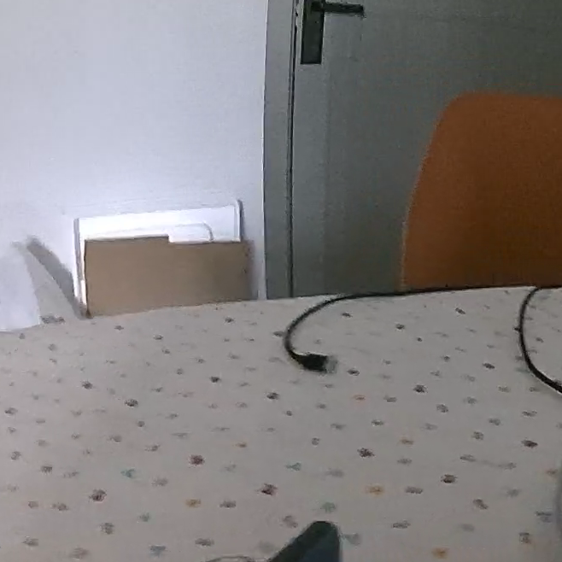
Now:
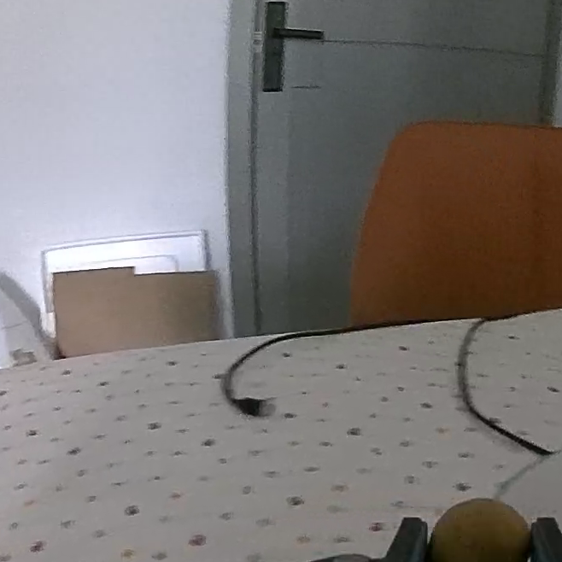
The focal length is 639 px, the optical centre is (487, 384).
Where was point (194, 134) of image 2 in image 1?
[231, 104]
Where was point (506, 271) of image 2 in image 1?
[552, 243]
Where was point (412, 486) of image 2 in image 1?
[480, 441]
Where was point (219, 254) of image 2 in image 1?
[253, 223]
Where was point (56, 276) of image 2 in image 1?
[89, 243]
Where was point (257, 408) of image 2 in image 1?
[320, 364]
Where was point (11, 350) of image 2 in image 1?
[42, 315]
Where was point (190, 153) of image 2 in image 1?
[227, 123]
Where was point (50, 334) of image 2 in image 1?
[82, 300]
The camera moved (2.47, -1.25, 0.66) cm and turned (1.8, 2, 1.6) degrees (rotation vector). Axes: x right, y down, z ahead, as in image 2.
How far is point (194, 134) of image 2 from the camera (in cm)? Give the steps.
Same point in image 1: (231, 104)
Lens distortion: too large to triangulate
Depth by eye ≈ 137.7 cm
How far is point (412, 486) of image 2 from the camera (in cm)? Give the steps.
Same point in image 1: (480, 441)
Lens distortion: small
Without the rotation = (480, 441) rotated by (-1.8, -2, -1.6) degrees = (459, 462)
Parallax in x = 459 − 412 = 47 px
Pixels from centre = 459 − 487 = -28 px
Depth = (focal length × move right − pixels from centre × move ahead) / parallax = (639 × 2.47 − (-28) × 0.66) / 47 = (1578.33 − (-18.48)) / 47 = 1596.81 / 47 = 34.0 cm
